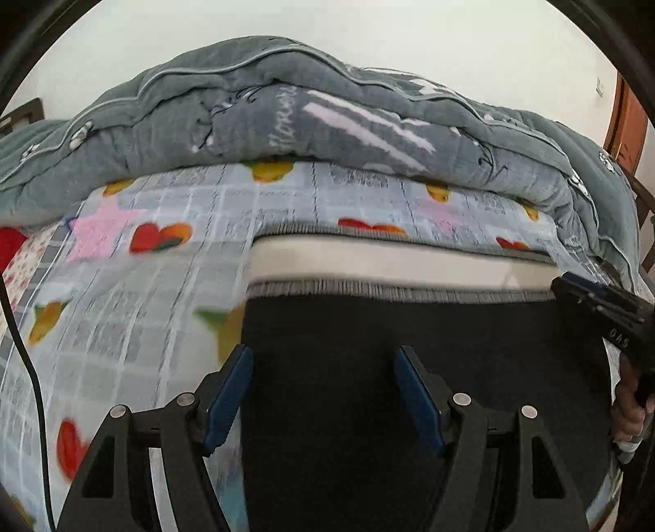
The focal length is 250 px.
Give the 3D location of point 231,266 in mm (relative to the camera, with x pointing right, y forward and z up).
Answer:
(-83, 216, 16)

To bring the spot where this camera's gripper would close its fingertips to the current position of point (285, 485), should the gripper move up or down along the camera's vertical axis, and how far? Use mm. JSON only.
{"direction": "down", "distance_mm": 56}

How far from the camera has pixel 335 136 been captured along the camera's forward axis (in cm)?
27.0

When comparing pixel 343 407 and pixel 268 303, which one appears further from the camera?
pixel 268 303

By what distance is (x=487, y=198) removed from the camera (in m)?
0.363

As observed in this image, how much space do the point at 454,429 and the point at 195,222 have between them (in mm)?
293

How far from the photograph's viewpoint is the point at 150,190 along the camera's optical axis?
0.267m

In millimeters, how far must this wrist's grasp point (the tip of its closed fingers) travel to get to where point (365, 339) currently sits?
23

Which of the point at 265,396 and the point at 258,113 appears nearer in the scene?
the point at 265,396

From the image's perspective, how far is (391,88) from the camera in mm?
273

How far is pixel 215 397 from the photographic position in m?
0.075

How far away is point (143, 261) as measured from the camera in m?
0.209

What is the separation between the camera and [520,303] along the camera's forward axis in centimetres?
15.7

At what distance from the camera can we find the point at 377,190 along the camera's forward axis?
1.019 ft

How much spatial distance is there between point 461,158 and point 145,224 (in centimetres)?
43.2

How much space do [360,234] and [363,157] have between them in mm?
189

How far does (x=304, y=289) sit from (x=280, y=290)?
13 mm

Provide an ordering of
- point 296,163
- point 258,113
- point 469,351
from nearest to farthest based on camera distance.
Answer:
point 469,351, point 258,113, point 296,163

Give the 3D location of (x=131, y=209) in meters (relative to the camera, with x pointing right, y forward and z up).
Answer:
(-0.253, 0.250, 0.099)

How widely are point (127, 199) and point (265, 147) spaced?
207 mm

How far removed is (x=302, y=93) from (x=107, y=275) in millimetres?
313

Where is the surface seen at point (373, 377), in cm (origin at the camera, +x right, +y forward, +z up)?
(2.5, 12.0, -4.7)

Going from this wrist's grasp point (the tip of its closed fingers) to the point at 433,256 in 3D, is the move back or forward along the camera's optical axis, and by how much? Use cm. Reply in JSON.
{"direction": "forward", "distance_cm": 3.1}

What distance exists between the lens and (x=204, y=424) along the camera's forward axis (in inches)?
2.50

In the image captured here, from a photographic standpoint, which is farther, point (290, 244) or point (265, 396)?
point (290, 244)

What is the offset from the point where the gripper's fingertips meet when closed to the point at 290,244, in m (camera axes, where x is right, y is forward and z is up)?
(-0.020, 0.022, 0.059)

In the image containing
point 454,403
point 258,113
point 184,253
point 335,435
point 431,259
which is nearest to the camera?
point 454,403
